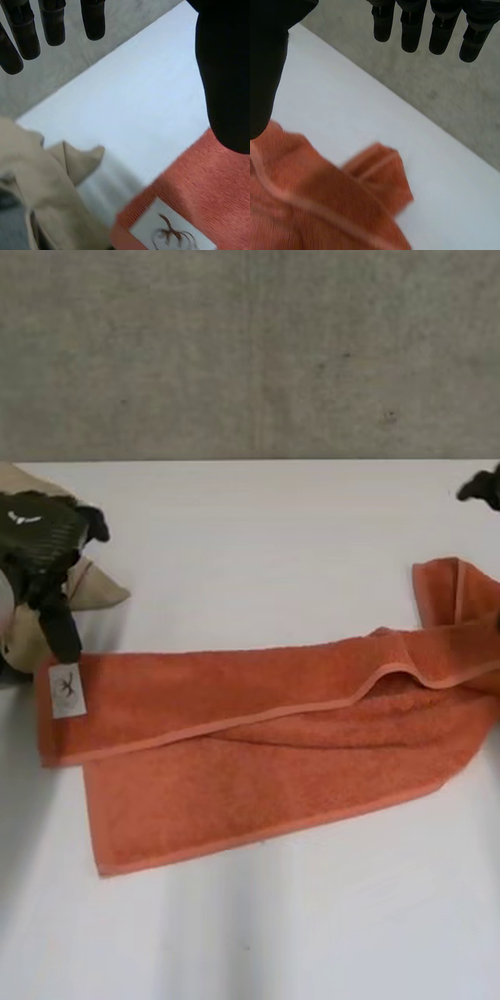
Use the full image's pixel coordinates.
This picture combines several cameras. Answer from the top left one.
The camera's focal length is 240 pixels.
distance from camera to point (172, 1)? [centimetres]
75.1
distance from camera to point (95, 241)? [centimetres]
24.0
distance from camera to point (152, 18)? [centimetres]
73.3
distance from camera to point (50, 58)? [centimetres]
61.9
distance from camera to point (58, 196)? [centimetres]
26.9
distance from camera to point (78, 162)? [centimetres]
33.0
